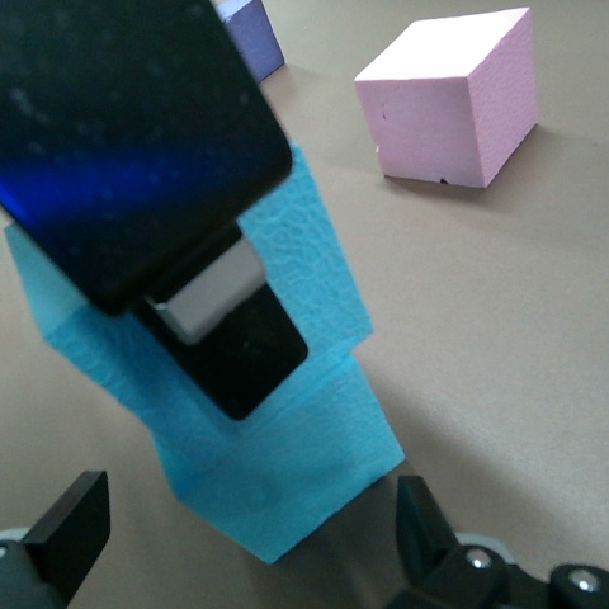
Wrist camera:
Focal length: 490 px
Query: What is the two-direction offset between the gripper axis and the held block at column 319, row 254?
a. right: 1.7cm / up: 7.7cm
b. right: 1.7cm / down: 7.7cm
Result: a
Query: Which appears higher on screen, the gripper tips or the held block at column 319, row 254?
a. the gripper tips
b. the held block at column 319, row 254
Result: b
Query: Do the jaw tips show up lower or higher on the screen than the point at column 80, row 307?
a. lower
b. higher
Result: a
